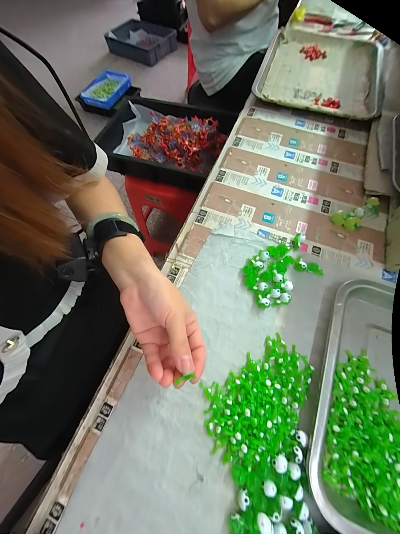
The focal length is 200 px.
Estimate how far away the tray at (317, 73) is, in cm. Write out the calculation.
Endpoints: (260, 65), (382, 89)
Physical size ≈ 27.5 cm
Apparent size = √((382 − 260)² + (89 − 65)²) = 124 px
Depth = focal length × physical size ÷ apparent size = 200 × 27.5 ÷ 124 = 44.4 cm
